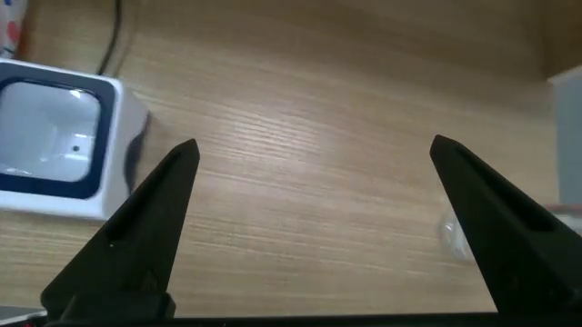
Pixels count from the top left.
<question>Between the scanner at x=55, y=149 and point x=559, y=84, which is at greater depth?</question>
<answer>point x=559, y=84</answer>
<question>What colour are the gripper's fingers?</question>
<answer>The gripper's fingers are black.</answer>
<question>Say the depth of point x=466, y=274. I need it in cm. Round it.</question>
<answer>33 centimeters</answer>
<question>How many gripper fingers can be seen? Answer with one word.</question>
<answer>Two</answer>
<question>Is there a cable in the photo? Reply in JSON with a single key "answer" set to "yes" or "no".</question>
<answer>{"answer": "yes"}</answer>
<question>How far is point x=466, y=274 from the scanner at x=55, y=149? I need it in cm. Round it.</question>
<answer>40 centimeters</answer>
